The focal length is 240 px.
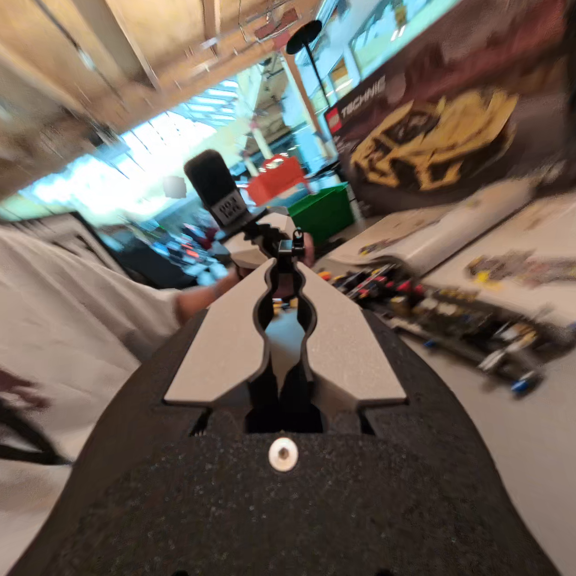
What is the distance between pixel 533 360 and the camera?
0.510ft

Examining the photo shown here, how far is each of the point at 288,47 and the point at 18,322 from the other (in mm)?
3289

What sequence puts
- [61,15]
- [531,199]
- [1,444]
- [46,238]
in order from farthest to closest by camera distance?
[61,15], [46,238], [531,199], [1,444]

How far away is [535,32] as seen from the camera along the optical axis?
0.26 metres

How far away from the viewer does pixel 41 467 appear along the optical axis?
213 mm

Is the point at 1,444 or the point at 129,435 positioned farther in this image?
the point at 1,444

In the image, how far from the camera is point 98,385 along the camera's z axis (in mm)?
308

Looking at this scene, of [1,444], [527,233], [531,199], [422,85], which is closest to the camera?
[1,444]

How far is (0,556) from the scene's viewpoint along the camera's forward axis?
0.554 ft

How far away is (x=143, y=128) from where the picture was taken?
4.54m

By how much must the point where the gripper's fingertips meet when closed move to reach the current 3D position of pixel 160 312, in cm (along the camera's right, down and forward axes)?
(-23.9, 6.1, 30.0)

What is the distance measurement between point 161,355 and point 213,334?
17 millimetres

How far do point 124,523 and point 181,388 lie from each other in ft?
0.09

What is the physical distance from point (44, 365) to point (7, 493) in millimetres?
117

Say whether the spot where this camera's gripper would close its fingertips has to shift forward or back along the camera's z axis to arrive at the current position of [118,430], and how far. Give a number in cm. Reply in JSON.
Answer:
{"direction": "back", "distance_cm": 9.5}

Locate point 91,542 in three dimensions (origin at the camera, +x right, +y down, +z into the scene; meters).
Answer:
(-0.032, 0.041, 0.039)

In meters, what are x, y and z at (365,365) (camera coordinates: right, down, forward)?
(0.023, 0.023, 0.073)

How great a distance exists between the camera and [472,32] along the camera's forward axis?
297 mm

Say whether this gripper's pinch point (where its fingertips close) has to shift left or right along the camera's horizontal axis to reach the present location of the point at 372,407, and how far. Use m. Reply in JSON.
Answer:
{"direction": "right", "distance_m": 0.023}

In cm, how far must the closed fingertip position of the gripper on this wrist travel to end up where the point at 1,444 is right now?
27.6

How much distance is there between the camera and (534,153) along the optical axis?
314 millimetres

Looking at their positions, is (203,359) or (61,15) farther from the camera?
(61,15)

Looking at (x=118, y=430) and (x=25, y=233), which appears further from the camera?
(x=25, y=233)

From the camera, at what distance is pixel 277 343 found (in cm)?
35.3

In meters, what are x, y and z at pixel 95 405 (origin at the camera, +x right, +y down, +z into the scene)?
(-0.231, 0.141, 0.290)

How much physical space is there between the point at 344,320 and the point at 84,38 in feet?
16.37

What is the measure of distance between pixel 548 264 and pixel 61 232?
0.99 meters
